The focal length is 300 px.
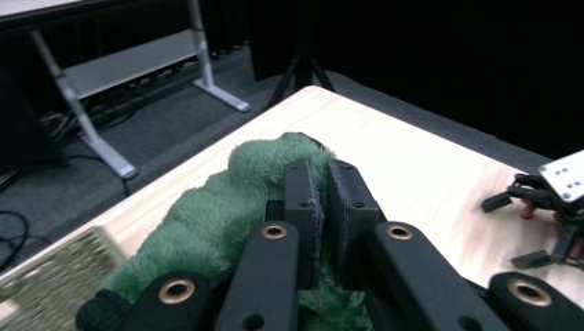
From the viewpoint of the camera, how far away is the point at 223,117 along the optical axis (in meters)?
1.78

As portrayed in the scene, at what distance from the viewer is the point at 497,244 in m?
0.42

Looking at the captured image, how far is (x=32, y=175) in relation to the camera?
143.4cm

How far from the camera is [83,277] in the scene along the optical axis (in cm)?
31.2

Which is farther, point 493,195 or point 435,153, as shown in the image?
point 435,153

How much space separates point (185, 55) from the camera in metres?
1.78

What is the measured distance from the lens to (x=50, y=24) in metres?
1.02

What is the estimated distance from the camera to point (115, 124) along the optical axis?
1727 millimetres

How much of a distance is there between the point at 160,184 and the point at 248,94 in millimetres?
1588

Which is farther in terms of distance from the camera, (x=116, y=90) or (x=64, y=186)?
(x=116, y=90)

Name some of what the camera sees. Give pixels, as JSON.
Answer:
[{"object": "green plush toy", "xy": [214, 213]}]

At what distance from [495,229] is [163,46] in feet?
5.74

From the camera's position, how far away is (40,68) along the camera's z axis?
157.9 centimetres

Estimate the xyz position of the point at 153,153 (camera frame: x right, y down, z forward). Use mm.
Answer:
(-720, -62, 1550)

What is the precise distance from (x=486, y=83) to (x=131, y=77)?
1.62 m

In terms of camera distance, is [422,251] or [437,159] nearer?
[422,251]

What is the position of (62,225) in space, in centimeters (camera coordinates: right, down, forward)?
(-95.5, 24.8, 123.3)

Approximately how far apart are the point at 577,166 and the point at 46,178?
1.85 metres
